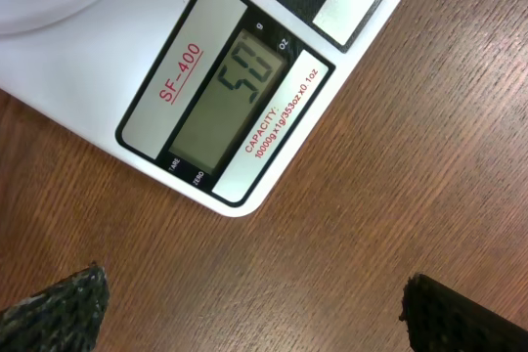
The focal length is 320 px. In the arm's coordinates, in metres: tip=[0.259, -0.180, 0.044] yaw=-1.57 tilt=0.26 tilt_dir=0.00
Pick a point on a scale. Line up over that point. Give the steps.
Scale: pixel (95, 79)
Spot straight below the gripper: (260, 225)
Gap right in the picture ~ -0.058 m
Gap up in the picture ~ 0.063 m
Picture right, in the arm's axes = (cos(yaw), sin(yaw)) = (cos(-1.57), sin(-1.57)) = (0.001, -1.000)
Picture up, in the arm's axes = (-sin(yaw), cos(yaw)) = (1.000, 0.001)
Move = gap right * picture right + gap up * picture up = -0.058 * (0.001, -1.000) + 0.063 * (1.000, 0.001) = (0.063, 0.058) m
Goal = tip + move = (0.259, -0.180) + (0.063, 0.058) = (0.322, -0.122) m
Length of the move = sqrt(0.063**2 + 0.058**2) = 0.086 m
Lined up to begin with (within 0.02 m)? 0.086 >= 0.02, so no
